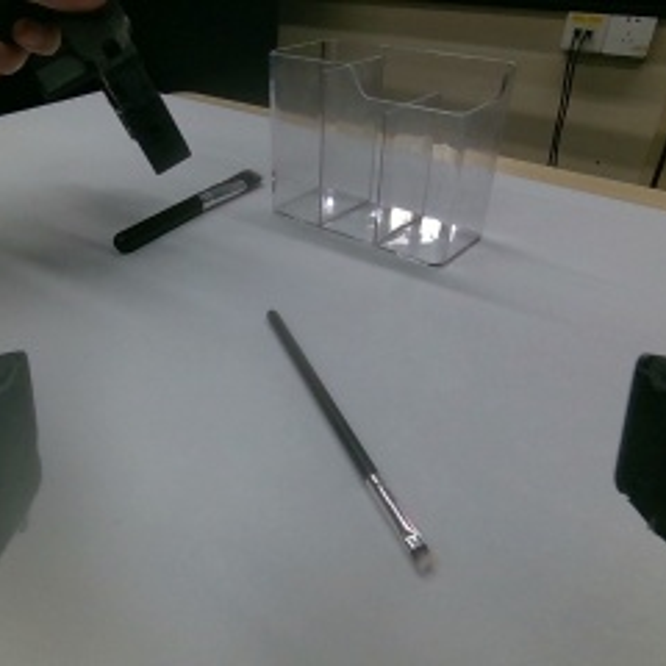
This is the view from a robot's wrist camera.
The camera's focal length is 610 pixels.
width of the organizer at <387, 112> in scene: 12.8 cm.
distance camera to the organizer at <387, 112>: 31.2 cm.
